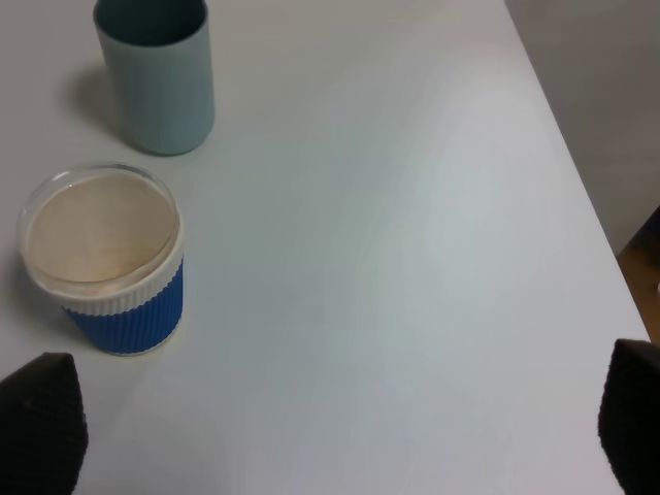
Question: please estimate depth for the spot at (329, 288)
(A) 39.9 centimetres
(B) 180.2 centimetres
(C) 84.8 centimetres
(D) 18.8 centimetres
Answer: A

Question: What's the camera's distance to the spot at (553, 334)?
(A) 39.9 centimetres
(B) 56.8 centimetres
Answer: A

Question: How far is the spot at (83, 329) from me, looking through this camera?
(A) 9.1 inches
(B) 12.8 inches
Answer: B

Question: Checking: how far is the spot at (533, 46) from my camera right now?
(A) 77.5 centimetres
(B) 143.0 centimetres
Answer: A

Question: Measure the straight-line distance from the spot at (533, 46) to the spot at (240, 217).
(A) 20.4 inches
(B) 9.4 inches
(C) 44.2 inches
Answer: A

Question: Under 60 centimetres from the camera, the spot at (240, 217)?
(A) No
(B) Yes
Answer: B

